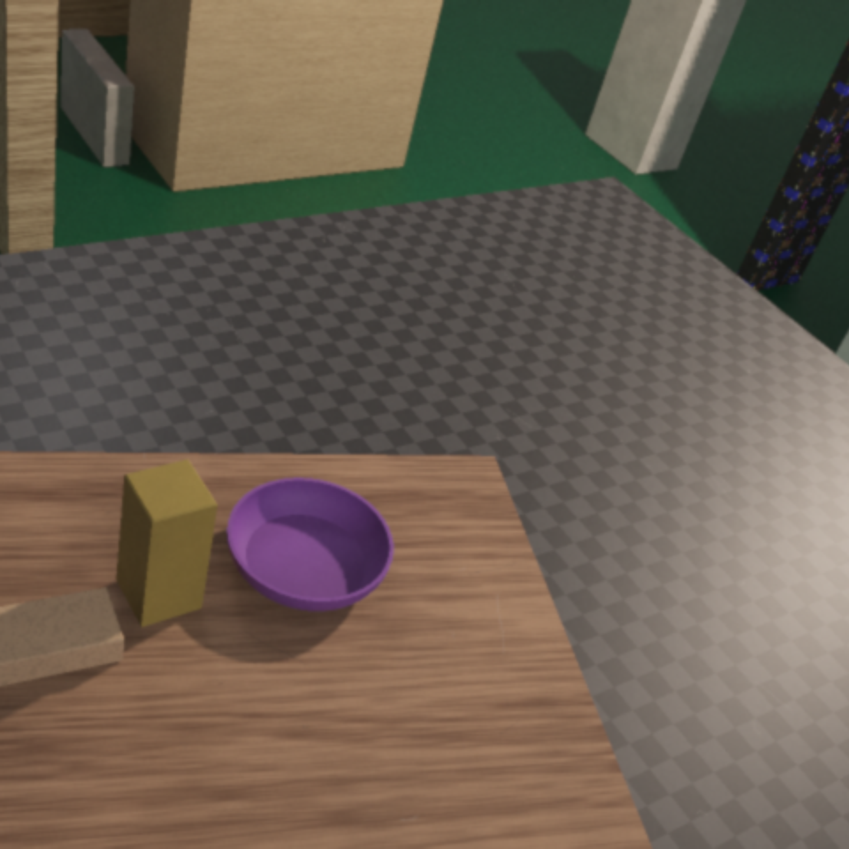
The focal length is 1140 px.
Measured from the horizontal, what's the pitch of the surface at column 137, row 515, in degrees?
About 89 deg

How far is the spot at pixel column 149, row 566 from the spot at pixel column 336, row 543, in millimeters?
About 113 mm

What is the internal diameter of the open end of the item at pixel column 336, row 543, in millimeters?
About 76 mm

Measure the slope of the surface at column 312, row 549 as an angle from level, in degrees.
About 0 deg

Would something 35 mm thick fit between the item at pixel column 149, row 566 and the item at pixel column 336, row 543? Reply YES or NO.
NO

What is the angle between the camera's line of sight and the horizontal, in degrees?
About 39 deg

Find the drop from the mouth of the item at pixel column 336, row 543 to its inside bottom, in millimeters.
About 16 mm

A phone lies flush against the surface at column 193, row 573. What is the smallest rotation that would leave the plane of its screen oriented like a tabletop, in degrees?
About 90 deg

